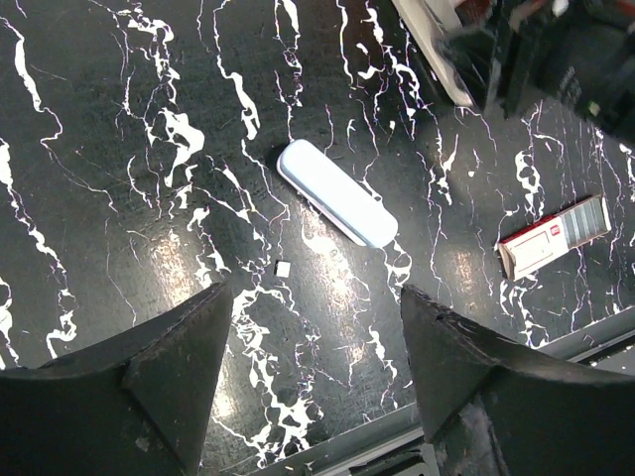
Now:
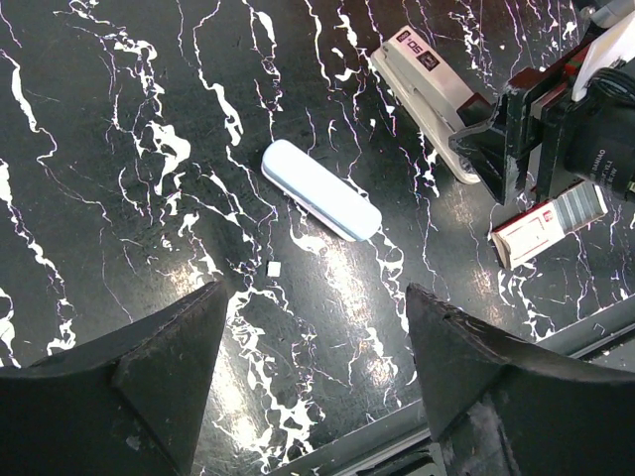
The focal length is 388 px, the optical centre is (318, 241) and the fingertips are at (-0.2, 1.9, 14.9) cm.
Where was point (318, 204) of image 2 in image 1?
[332, 206]
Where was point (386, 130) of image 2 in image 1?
[405, 133]
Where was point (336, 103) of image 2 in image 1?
[357, 102]
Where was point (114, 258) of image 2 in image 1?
[119, 250]
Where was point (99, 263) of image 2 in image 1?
[103, 254]
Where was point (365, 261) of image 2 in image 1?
[374, 265]
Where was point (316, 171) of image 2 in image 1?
[332, 172]
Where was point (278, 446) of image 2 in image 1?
[275, 442]
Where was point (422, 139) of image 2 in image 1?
[439, 145]
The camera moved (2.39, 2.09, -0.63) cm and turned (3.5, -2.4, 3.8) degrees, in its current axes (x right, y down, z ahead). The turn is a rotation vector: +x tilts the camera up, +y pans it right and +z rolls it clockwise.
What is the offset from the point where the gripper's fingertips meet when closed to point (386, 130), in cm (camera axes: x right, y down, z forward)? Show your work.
Same point in image 1: (405, 133)
Lens distortion: small
With the camera's turn undone = (405, 133) rotated by (-3.5, 2.4, -3.8) degrees = (414, 151)
Parallax in x = 414 - 386 = 28 px
Pixels from centre = 414 - 318 = 96 px
Depth = (focal length · move right - pixels from centre · move ahead) / parallax = (388 · 2.39 - 96 · (-0.63)) / 28 = (927.32 - (-60.48)) / 28 = 987.8 / 28 = 35.3 cm
Right of the camera = (x - centre x) · depth / focal length = (386 - 318) · 35.3 / 388 = 6.2 cm
Down from the camera = (y - centre y) · depth / focal length = (130 - 241) · 35.3 / 388 = -10.1 cm
Offset = (right, down, depth) - fingertips = (6.2, -10.1, 35.3) - (-0.2, 1.9, 14.9) = (6.4, -12.0, 20.4) cm
Between the fingers? no
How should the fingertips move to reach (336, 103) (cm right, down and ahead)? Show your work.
Same point in image 1: (357, 102)
Lens distortion: small
With the camera's turn undone = (357, 102) rotated by (-3.5, 2.4, -3.8) degrees = (364, 125)
Parallax in x = 364 - 336 = 28 px
Pixels from centre = 364 - 318 = 46 px
Depth = (focal length · move right - pixels from centre · move ahead) / parallax = (388 · 2.39 - 46 · (-0.63)) / 28 = (927.32 - (-28.98)) / 28 = 956.3 / 28 = 34.2 cm
Right of the camera = (x - centre x) · depth / focal length = (336 - 318) · 34.2 / 388 = 1.6 cm
Down from the camera = (y - centre y) · depth / focal length = (103 - 241) · 34.2 / 388 = -12.2 cm
Offset = (right, down, depth) - fingertips = (1.6, -12.2, 34.2) - (-0.2, 1.9, 14.9) = (1.8, -14.1, 19.3) cm
Between the fingers? no
